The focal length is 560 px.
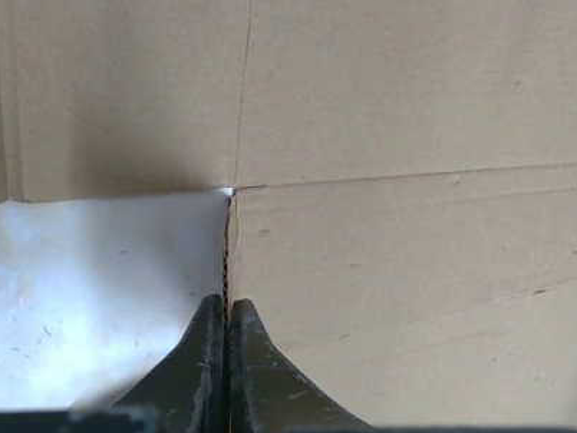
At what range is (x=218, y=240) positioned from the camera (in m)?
0.169

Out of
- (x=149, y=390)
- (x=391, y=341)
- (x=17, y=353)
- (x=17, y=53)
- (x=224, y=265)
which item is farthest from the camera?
(x=391, y=341)

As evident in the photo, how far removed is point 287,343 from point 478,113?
105 millimetres

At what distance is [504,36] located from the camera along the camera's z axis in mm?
198

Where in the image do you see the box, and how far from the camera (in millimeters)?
(411, 112), 190 millimeters

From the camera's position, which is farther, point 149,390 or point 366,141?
point 366,141

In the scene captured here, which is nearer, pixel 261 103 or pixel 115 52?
pixel 115 52

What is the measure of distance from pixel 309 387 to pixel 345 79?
4.25 inches

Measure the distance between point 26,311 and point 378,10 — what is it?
5.18 inches

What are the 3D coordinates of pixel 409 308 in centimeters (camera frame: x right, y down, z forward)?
(4.8, 3.7, 22.7)

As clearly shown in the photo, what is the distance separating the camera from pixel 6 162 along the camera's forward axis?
5.08 inches

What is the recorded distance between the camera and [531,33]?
205 millimetres

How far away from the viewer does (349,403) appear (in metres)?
0.230

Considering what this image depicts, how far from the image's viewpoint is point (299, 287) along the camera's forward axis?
7.59 inches

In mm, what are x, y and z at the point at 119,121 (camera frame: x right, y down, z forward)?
(-43, -24, 140)

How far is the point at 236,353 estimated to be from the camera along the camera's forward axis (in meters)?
0.104

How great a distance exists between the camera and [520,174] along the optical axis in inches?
9.06

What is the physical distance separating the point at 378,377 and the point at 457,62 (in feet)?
0.412
